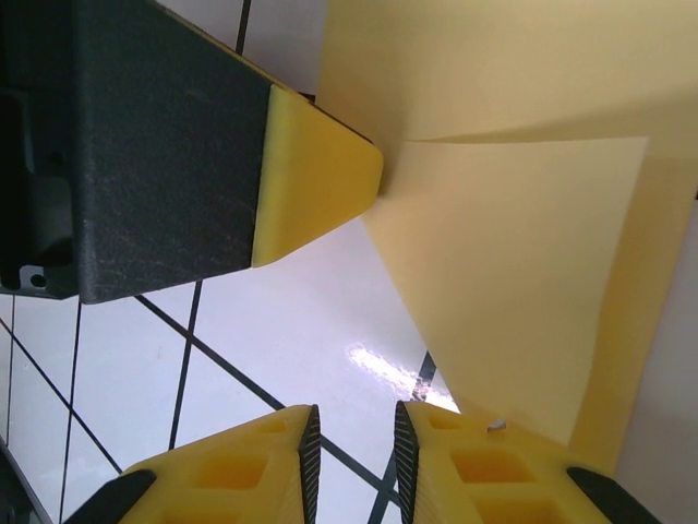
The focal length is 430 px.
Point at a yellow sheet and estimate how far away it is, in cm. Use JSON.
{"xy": [531, 281], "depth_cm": 9.7}
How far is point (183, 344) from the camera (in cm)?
18.0
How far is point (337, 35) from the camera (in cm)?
12.3
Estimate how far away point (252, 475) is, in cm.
6.9
